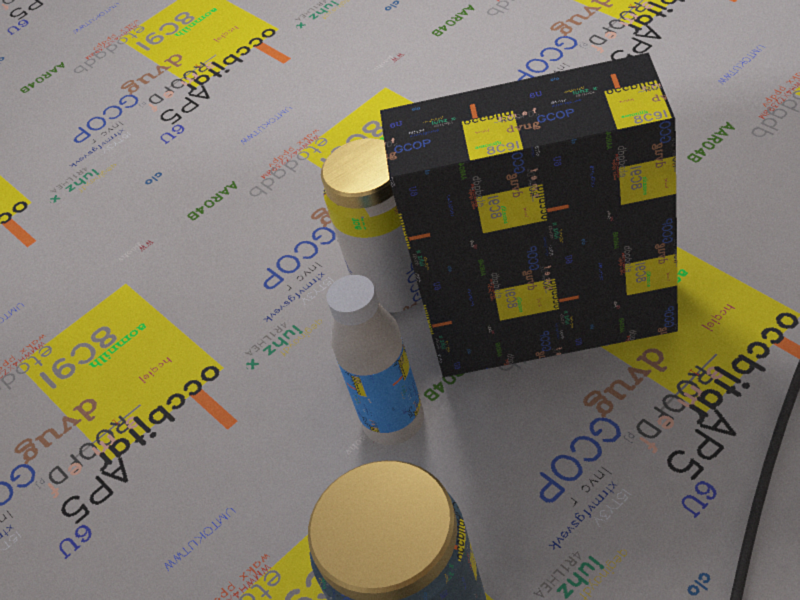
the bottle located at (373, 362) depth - 72.2 cm
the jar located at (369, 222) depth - 78.8 cm
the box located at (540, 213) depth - 70.6 cm
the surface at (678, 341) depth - 80.2 cm
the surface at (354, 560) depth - 60.4 cm
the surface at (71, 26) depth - 121.0 cm
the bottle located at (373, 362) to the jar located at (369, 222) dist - 11.4 cm
